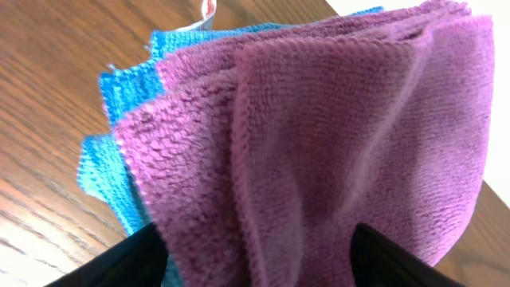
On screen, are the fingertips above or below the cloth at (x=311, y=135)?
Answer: In the shot, the fingertips are below the cloth at (x=311, y=135).
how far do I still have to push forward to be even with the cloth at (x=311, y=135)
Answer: The cloth at (x=311, y=135): 6 mm.
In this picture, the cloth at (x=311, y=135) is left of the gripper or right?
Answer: Right.
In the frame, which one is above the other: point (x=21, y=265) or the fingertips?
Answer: The fingertips appear above point (x=21, y=265) in the frame.
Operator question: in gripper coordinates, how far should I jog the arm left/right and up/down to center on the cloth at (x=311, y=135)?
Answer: Go 19 mm to the right and 37 mm up.
